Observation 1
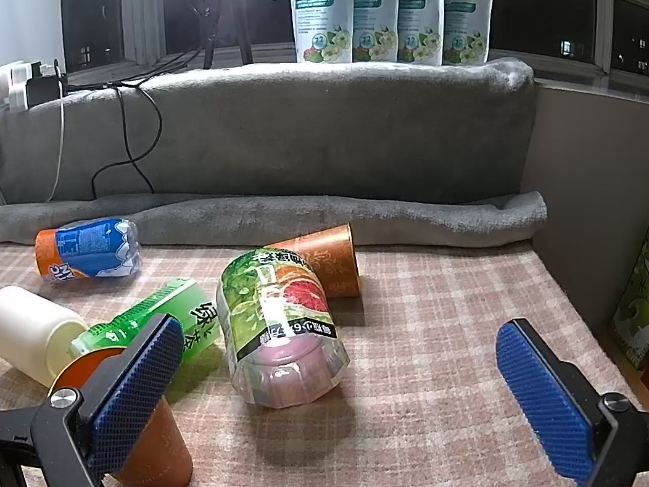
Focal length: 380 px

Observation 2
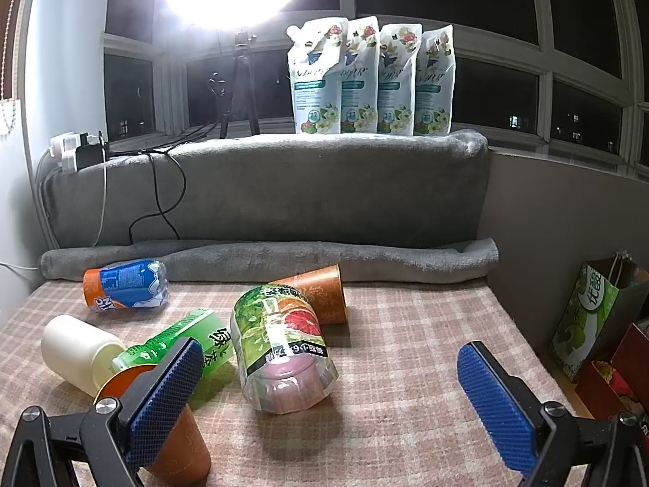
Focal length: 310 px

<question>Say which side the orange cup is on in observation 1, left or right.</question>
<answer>left</answer>
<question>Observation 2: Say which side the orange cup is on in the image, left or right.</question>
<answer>left</answer>
